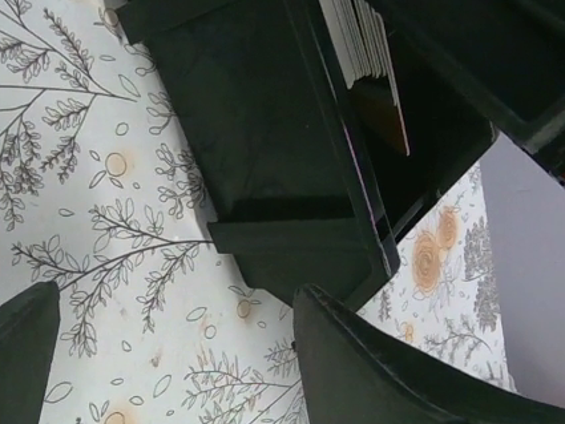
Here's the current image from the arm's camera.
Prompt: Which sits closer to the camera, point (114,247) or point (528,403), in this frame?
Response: Point (528,403)

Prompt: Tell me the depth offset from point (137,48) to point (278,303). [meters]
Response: ~0.060 meters

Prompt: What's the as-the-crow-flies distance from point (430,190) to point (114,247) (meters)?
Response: ~0.137 meters

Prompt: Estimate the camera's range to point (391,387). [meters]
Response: ~0.083 meters

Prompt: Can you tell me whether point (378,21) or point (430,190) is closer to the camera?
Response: Point (378,21)

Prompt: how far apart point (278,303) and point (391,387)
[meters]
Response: ~0.191 meters

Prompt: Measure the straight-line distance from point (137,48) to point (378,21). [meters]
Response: ~0.088 meters

